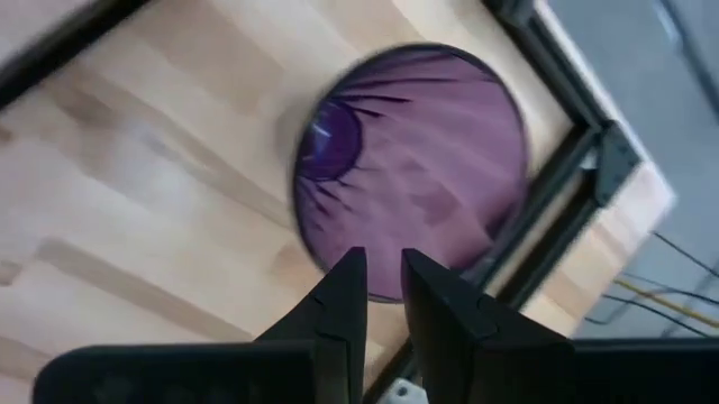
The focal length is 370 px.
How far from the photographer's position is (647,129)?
166.7cm

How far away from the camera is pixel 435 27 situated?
282 millimetres

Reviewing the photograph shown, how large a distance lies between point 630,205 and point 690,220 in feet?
7.146

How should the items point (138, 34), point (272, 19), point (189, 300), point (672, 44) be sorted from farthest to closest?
point (672, 44)
point (189, 300)
point (272, 19)
point (138, 34)

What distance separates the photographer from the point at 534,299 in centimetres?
38.2

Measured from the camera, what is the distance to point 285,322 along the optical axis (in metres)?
0.063

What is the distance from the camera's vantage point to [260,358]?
3.4 cm

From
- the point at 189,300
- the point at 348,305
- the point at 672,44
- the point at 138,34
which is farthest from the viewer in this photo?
the point at 672,44

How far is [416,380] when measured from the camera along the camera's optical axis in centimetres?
32.9

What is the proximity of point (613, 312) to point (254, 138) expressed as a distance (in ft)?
7.288

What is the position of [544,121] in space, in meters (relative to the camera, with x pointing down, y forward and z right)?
(-0.075, 0.339, 0.174)

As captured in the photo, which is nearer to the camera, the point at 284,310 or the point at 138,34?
the point at 138,34

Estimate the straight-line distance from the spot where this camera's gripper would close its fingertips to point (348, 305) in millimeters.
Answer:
42

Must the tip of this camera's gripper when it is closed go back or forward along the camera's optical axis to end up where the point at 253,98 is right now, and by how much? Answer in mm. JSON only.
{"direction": "forward", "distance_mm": 142}

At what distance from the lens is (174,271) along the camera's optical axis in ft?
0.864

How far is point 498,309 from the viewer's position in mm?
70

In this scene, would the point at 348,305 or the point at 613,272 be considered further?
the point at 613,272

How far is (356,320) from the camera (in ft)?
0.217

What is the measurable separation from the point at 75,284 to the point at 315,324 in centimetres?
26.2

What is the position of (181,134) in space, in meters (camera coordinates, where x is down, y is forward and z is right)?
(-0.046, 0.243, -0.118)

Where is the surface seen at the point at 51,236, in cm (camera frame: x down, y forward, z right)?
(2.2, 23.3, -19.8)

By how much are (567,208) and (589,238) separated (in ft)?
0.178

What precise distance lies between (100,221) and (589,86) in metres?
0.404

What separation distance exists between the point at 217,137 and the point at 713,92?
7.938 ft

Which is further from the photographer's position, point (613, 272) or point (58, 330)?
point (613, 272)

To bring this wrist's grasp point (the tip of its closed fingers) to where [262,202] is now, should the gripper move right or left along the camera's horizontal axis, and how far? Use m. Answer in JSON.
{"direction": "left", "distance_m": 0.082}

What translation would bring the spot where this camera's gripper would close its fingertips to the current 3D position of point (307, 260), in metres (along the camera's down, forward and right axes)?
(0.029, 0.186, -0.052)
